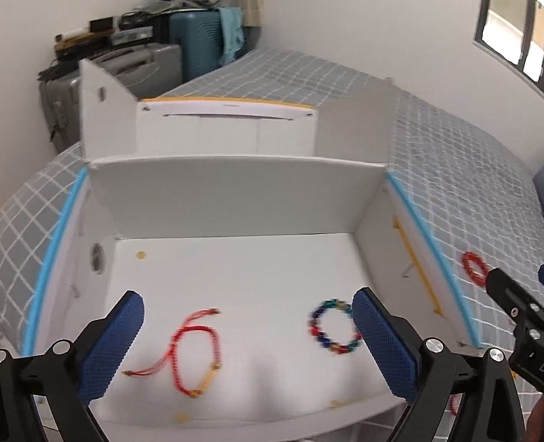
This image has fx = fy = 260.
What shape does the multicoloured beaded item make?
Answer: A round loop
Which is farther from the spot the photo was taken from, the open white box @ (232,198) or point (158,353)? Answer in a sentence.
Answer: Of the open white box @ (232,198) and point (158,353), the more distant from the viewpoint is the open white box @ (232,198).
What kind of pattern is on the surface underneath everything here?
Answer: The surface is covered in a grey fabric with a grid-like pattern of pale lines.
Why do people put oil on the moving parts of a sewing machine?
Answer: Oil reduces friction so the parts move smoothly and wear out more slowly.
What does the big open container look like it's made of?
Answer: Cardboard
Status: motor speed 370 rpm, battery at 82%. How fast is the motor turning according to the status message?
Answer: 370 rpm
